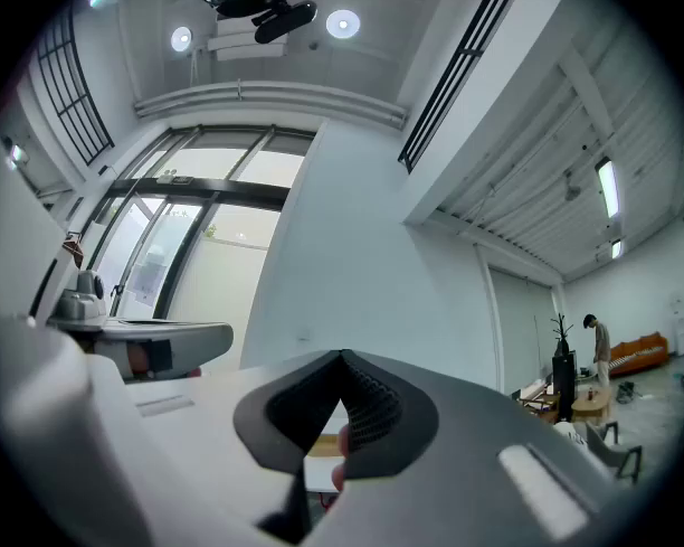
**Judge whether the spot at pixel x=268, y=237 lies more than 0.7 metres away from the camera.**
Yes

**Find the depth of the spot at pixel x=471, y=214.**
Roughly 160.9 centimetres

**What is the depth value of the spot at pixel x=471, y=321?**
Roughly 135.5 centimetres

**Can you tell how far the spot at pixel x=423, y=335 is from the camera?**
Roughly 120.5 centimetres

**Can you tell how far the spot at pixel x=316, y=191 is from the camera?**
Roughly 149.3 centimetres

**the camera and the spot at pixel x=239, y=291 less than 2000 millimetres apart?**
Yes

